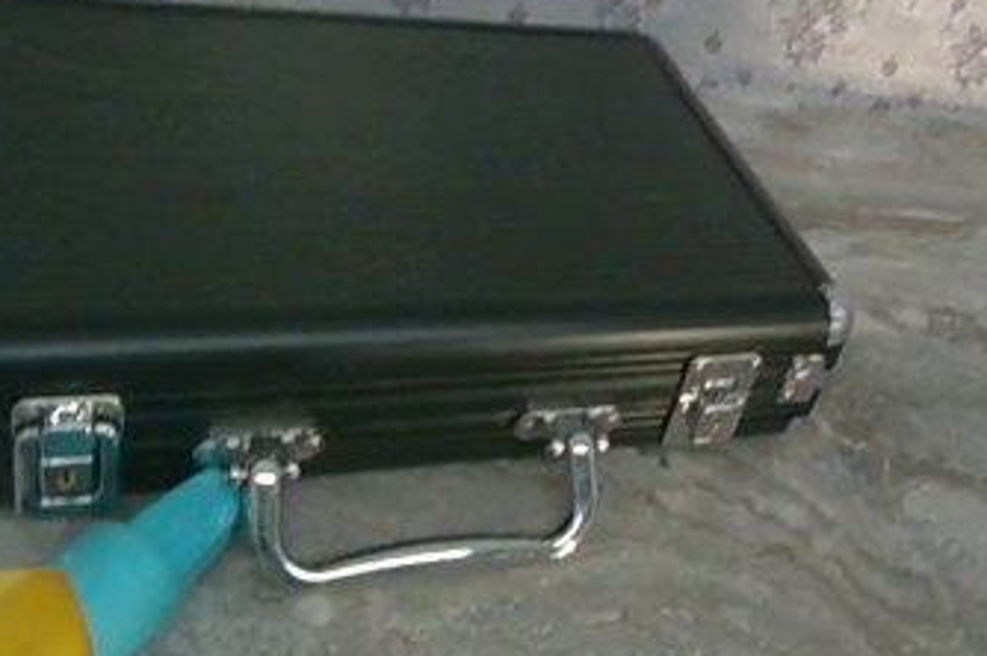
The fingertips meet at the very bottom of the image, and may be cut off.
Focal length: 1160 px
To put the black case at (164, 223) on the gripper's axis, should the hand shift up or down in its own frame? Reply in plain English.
Move down.
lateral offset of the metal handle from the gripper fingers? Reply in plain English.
Something like 2.6 centimeters left.
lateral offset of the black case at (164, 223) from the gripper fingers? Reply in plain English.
Something like 14.9 centimeters left.
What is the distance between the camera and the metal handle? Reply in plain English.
Its depth is about 36.5 centimeters.
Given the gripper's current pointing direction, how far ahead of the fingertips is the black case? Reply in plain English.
23.8 centimeters.
